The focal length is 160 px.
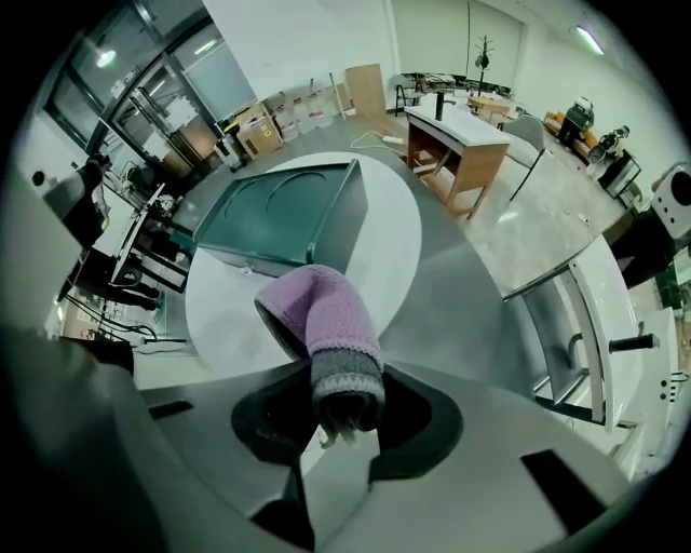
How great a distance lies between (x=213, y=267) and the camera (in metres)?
0.27

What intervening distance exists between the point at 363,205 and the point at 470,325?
808mm

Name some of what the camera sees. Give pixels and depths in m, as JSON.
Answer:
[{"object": "purple knitted cloth", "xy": [323, 309], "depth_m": 0.098}, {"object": "teal box", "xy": [275, 215], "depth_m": 0.169}, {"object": "round white table", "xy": [395, 254], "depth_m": 0.195}]

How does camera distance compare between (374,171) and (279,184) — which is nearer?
(279,184)

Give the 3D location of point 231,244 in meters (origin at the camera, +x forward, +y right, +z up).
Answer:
(0.172, -0.145, 0.043)

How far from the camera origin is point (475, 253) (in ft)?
2.62

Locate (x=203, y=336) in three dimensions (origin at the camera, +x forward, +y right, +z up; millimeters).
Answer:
(213, -249, -97)

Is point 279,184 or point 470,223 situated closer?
point 279,184

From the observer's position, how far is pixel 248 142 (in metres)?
1.61

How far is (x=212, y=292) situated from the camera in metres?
0.24

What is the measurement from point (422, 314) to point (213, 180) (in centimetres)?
356.8

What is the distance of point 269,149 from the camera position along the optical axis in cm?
181.8

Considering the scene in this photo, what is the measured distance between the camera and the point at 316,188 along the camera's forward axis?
171 mm

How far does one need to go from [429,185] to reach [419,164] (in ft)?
1.51

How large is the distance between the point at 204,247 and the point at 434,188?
60.84 inches

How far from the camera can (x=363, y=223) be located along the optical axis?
22.5 centimetres

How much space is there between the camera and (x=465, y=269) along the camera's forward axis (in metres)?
0.78

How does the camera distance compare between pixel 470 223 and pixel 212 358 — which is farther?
pixel 470 223
